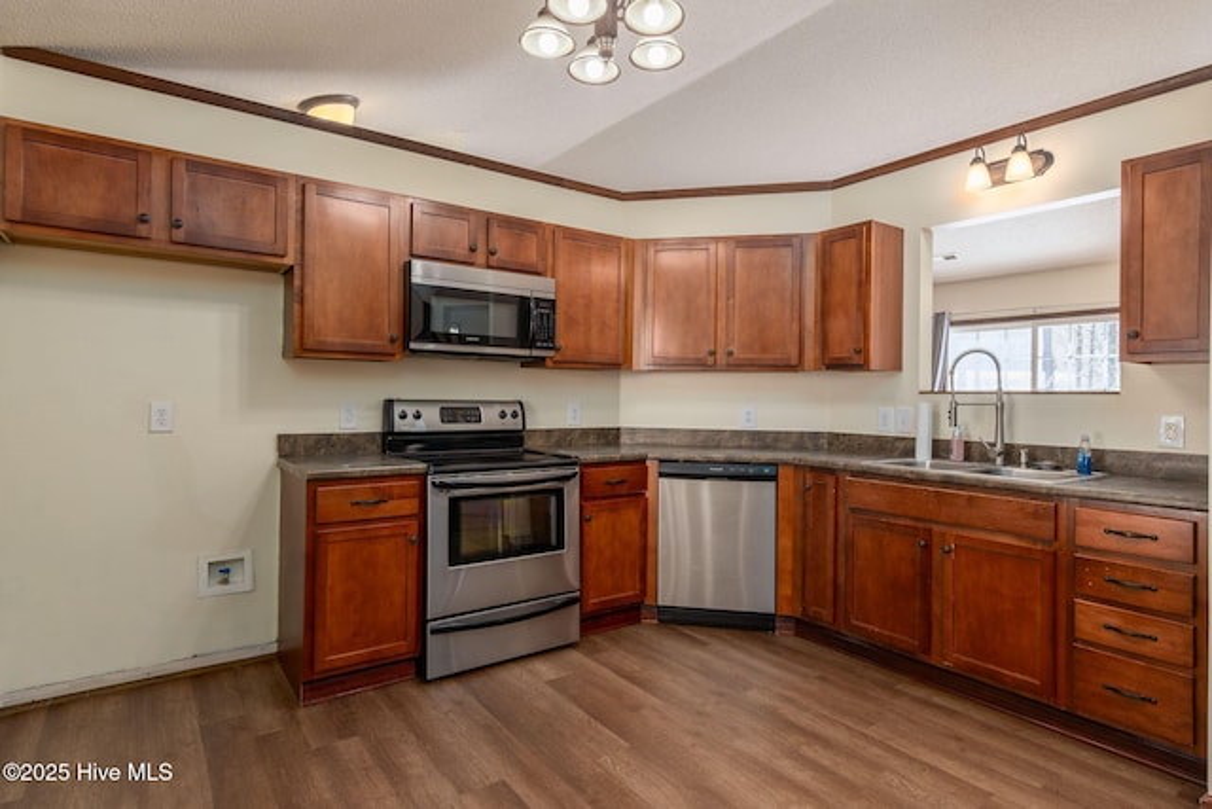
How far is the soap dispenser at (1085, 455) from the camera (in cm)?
273.6
